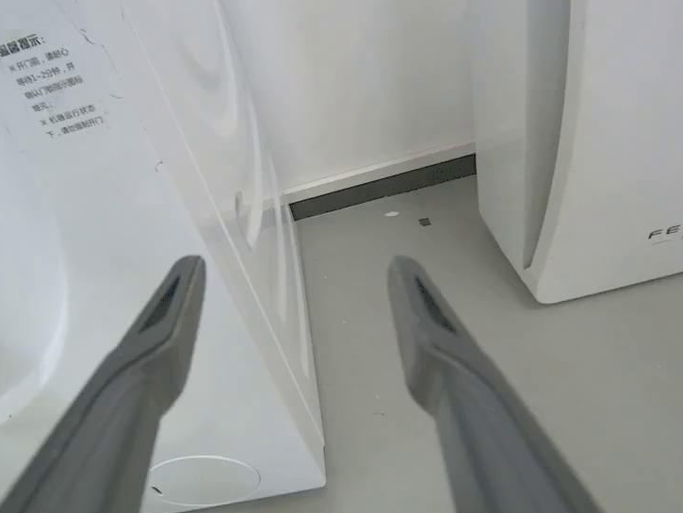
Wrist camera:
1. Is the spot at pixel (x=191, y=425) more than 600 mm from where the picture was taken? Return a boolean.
false
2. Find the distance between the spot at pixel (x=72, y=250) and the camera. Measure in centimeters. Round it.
Somewhere near 25 cm.
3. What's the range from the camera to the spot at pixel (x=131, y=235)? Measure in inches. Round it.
I'd estimate 10 in.
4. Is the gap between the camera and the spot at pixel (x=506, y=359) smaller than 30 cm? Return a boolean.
false
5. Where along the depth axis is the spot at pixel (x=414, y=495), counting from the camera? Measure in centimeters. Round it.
The spot at pixel (x=414, y=495) sits about 49 cm away.
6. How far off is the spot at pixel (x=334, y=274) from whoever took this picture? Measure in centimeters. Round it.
Depth: 76 cm.
